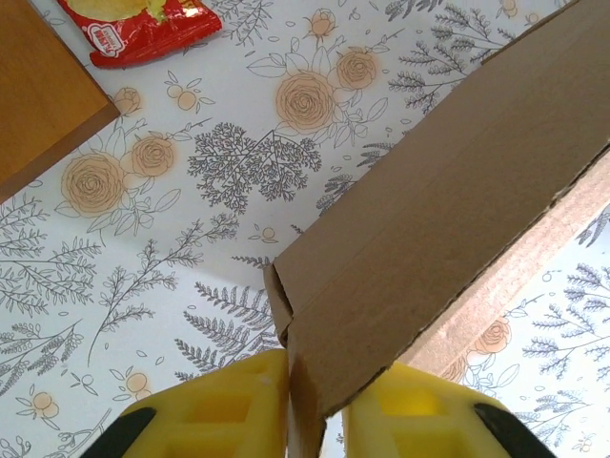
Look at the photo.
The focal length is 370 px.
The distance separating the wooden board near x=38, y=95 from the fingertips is 23.5 cm.
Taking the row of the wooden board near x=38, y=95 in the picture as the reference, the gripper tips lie below it.
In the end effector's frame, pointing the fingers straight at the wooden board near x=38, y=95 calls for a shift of 16.3 cm left and 4.8 cm up.
